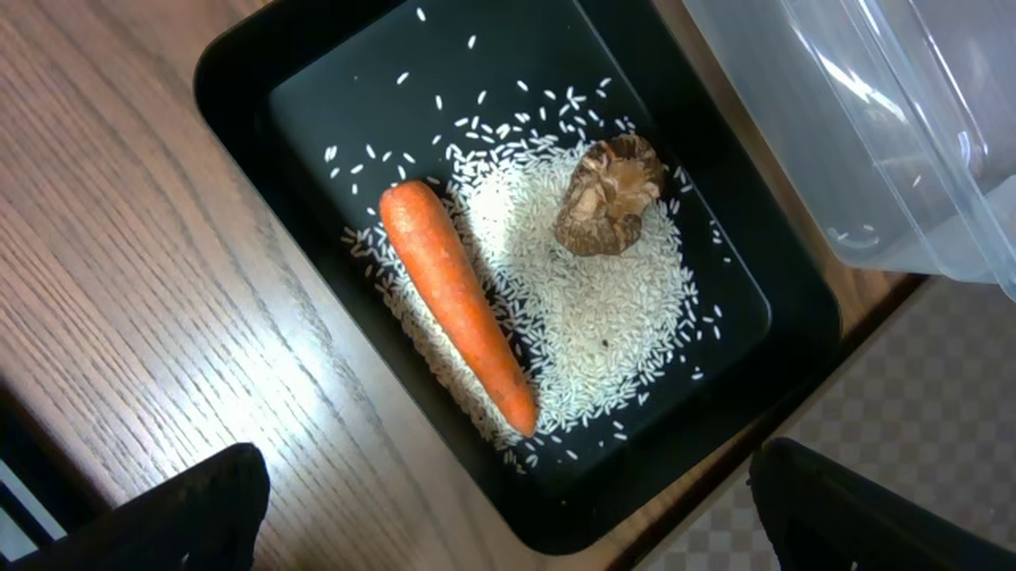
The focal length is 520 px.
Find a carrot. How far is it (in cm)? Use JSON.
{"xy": [415, 216], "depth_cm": 22.6}
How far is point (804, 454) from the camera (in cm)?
8.3
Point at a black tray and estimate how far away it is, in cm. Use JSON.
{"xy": [297, 92], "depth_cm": 24.6}
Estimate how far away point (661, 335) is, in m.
0.273
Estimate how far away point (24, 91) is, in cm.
23.5
